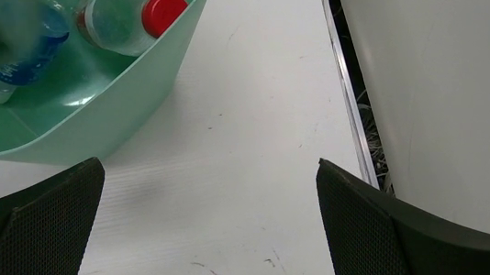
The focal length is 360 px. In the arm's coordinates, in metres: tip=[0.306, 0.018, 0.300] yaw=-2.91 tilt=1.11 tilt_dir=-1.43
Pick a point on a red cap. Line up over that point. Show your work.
Red cap: at (165, 7)
Spot straight below the gripper: (175, 191)
Gap right in the image ≈ -0.022 m
Gap up in the image ≈ 0.113 m
Image right, in the arm's axes = (cos(yaw), sin(yaw)) = (cos(-2.91), sin(-2.91)) = (-0.973, -0.230)
Image up, in the arm's axes = (-sin(yaw), cos(yaw)) = (0.230, -0.973)
Move = gap right · image right + gap up · image up = -0.022 · (-0.973, -0.230) + 0.113 · (0.230, -0.973) = (0.047, -0.105) m
New position = tip + move = (0.306, 0.018) + (0.047, -0.105) = (0.353, -0.087) m
Distance to move = √(0.047² + (-0.105)²) = 0.115 m
Lined up already (within 0.02 m)? 0.115 ≥ 0.02, so no
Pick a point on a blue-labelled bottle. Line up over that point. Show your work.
Blue-labelled bottle: at (0, 82)
Spot straight below the gripper: (175, 191)
Gap right in the image ≈ -0.180 m
Gap up in the image ≈ 0.102 m
Image right, in the arm's axes = (cos(yaw), sin(yaw)) = (cos(-2.91), sin(-2.91)) = (-0.973, -0.230)
Image up, in the arm's axes = (-sin(yaw), cos(yaw)) = (0.230, -0.973)
Move = gap right · image right + gap up · image up = -0.180 · (-0.973, -0.230) + 0.102 · (0.230, -0.973) = (0.199, -0.058) m
New position = tip + move = (0.306, 0.018) + (0.199, -0.058) = (0.505, -0.040) m
Distance to move = √(0.199² + (-0.058)²) = 0.207 m
Lined up already (within 0.02 m)? 0.207 ≥ 0.02, so no
